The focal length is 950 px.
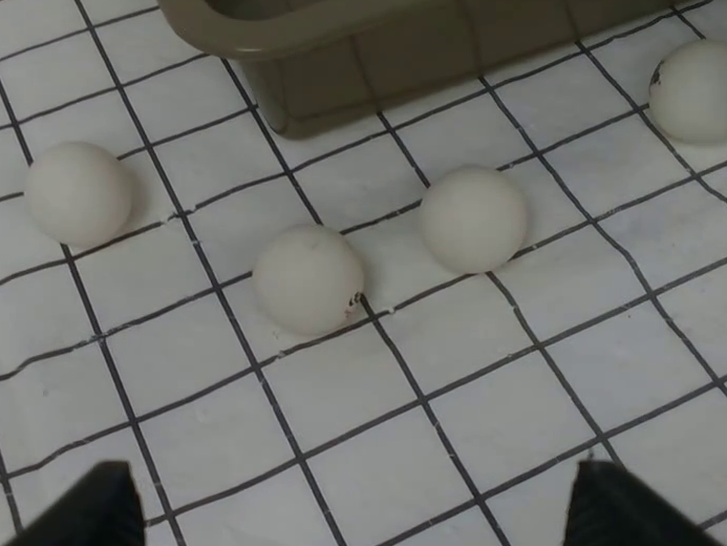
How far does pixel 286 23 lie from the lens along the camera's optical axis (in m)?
0.314

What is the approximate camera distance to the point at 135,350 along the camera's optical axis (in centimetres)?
35.3

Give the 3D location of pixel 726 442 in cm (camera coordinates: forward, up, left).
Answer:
(32.9, -5.8, -12.4)

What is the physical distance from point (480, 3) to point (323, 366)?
148mm

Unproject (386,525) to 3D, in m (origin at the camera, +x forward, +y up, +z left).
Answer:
(0.316, -0.085, -0.008)

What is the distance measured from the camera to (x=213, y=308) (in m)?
0.362

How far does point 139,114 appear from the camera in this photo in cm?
41.6

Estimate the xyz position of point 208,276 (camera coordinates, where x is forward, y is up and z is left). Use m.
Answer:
(0.370, -0.001, 0.061)

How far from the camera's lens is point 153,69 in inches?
16.93

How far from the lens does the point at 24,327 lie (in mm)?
360

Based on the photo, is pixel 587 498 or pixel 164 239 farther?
pixel 164 239

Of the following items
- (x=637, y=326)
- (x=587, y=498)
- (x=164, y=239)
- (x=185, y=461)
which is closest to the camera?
(x=587, y=498)

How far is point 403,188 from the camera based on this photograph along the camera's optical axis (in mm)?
390

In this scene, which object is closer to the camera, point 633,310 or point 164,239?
point 633,310

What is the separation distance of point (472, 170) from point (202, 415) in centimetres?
13.4

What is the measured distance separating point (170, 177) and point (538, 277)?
0.157 meters

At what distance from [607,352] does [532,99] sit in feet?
0.406

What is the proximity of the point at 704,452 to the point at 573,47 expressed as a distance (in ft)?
0.631

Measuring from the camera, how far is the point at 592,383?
1.120 feet

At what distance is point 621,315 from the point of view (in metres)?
0.356

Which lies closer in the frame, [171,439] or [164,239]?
[171,439]

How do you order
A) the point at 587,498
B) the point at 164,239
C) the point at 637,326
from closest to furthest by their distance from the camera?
1. the point at 587,498
2. the point at 637,326
3. the point at 164,239

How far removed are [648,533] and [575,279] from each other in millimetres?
275
